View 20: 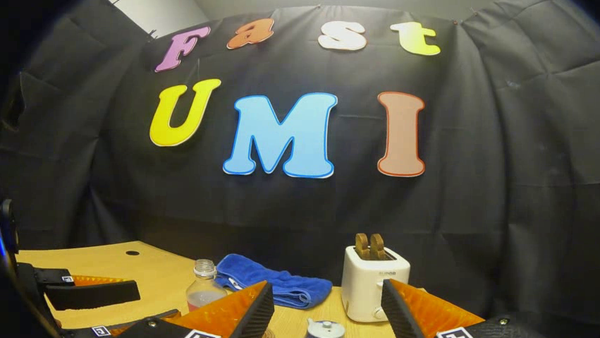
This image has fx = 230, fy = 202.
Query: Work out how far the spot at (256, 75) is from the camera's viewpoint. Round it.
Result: 30 inches
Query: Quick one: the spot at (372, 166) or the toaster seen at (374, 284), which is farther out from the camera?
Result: the spot at (372, 166)
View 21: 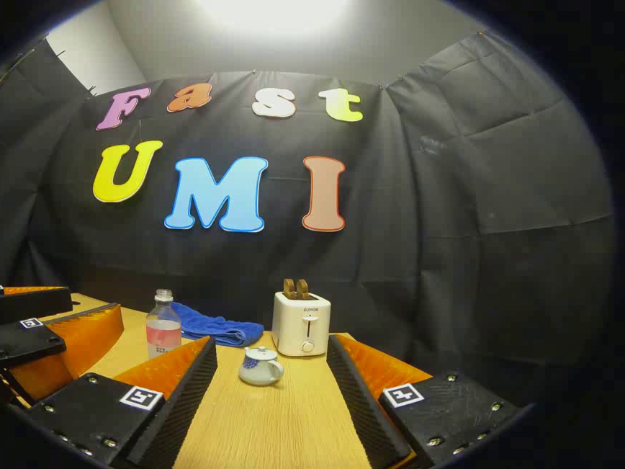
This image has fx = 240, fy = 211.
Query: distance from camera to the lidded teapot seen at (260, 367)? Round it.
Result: 13 inches
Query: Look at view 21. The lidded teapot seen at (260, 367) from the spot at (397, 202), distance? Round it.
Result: 28 inches
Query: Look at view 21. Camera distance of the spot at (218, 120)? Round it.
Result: 31 inches
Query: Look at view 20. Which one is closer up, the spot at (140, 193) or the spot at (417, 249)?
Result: the spot at (417, 249)
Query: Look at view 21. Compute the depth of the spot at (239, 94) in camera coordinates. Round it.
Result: 34 inches
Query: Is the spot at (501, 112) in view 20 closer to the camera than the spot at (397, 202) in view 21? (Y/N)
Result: Y
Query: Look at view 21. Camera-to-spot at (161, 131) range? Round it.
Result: 28 inches
